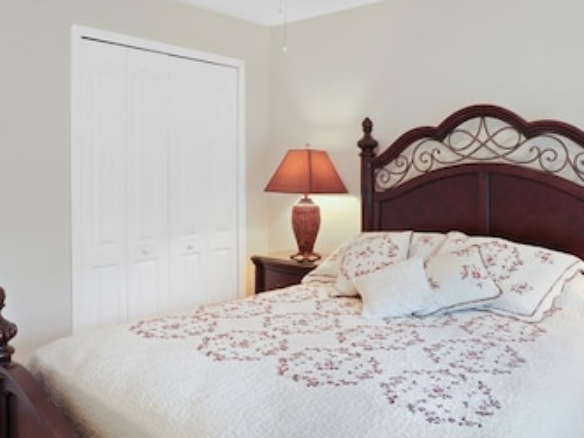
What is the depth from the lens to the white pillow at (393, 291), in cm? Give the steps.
Edges: (361, 300), (428, 281)
Real size parallel to the image plane ≈ 30.0 cm
Apparent size = √((428 − 361)² + (300 − 281)²) = 70 px
Focal length ≈ 550 px
Distance = focal length × real size / apparent size = 550 × 30.0 / 70 = 235.7 cm
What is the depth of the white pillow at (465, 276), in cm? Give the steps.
Edges: (421, 312), (499, 295)
Real size parallel to the image plane ≈ 34.8 cm
Apparent size = √((499 − 421)² + (312 − 295)²) = 80 px
Distance = focal length × real size / apparent size = 550 × 34.8 / 80 = 239.2 cm
